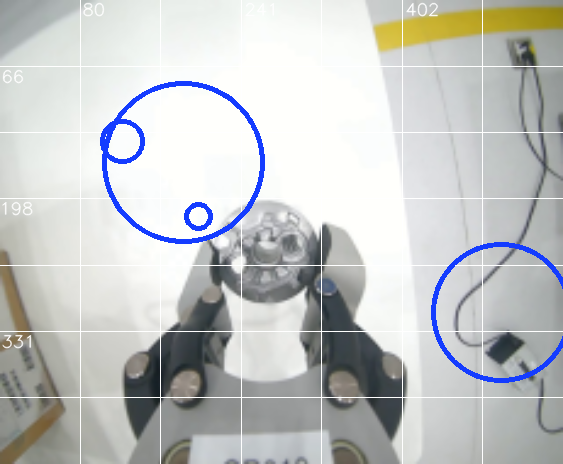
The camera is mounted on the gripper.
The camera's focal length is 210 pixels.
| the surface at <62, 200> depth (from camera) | 0.212 m |
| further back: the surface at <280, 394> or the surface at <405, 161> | the surface at <405, 161> |
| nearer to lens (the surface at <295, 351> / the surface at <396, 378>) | the surface at <396, 378> |
